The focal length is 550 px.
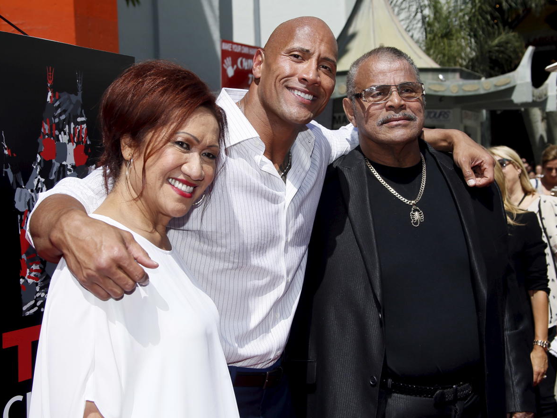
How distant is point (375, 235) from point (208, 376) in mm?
1106

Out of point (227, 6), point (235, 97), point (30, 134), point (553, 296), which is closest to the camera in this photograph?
point (30, 134)

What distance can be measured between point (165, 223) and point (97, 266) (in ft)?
1.31

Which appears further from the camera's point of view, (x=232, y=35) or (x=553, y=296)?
(x=232, y=35)

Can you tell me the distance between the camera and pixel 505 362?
2491 millimetres

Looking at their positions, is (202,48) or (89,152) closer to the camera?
(89,152)

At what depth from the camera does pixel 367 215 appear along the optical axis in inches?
92.6

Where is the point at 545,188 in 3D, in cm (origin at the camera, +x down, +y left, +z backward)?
(-26, -342, -705)

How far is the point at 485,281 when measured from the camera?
7.66 feet

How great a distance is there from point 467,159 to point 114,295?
175 centimetres

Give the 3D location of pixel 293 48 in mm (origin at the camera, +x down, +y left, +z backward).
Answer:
(-678, -64, -2332)

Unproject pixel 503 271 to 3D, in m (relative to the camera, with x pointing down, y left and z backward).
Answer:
(0.28, -1.02, -2.49)

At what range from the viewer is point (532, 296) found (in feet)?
12.1

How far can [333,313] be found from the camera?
91.3 inches

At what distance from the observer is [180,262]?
1.69 m

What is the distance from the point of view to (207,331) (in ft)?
4.99

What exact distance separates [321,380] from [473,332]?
672 millimetres

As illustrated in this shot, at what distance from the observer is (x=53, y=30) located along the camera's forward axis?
4.44 metres

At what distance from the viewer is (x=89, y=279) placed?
1.31 m

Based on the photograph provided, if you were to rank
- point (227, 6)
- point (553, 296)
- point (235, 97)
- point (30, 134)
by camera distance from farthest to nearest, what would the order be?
point (227, 6), point (553, 296), point (235, 97), point (30, 134)

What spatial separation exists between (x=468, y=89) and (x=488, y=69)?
16.2 feet

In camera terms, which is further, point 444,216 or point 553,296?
point 553,296

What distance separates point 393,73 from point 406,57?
13 centimetres
